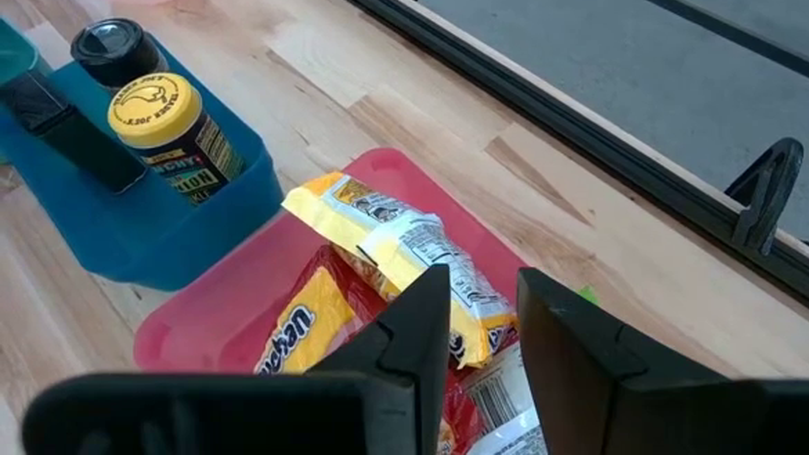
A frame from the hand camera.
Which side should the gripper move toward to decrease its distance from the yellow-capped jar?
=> left
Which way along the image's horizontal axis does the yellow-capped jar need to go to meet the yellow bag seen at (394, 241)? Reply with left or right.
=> right
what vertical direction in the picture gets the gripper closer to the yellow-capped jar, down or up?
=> up
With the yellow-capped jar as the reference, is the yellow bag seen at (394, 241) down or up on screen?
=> down
